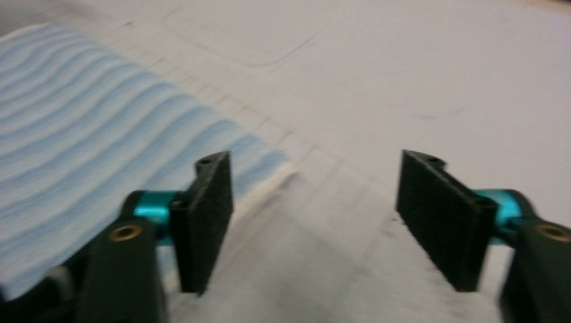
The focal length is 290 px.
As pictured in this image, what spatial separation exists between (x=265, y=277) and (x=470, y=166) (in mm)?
128

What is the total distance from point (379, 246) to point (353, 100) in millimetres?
104

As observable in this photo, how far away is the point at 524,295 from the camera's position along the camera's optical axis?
0.190 feet

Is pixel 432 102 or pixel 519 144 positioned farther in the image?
pixel 432 102

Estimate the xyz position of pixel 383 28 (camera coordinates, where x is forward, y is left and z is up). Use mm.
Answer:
(256, -86, 116)

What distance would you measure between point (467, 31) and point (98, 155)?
300 mm

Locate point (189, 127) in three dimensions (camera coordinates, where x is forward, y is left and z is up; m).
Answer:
(0.190, 0.062, 0.022)

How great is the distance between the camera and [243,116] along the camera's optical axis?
197 millimetres

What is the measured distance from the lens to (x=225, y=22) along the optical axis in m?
0.275

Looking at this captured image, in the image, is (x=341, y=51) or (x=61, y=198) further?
(x=341, y=51)

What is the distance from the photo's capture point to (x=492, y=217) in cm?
6.7

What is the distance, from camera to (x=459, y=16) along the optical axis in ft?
0.866

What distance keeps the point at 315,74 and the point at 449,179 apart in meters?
0.160

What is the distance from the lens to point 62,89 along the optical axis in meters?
0.222

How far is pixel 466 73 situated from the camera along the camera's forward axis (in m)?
0.215

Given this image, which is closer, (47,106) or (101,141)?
(101,141)

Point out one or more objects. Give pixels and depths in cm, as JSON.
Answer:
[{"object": "towel", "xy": [86, 135], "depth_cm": 19.1}]

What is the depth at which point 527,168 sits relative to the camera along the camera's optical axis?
16.2cm
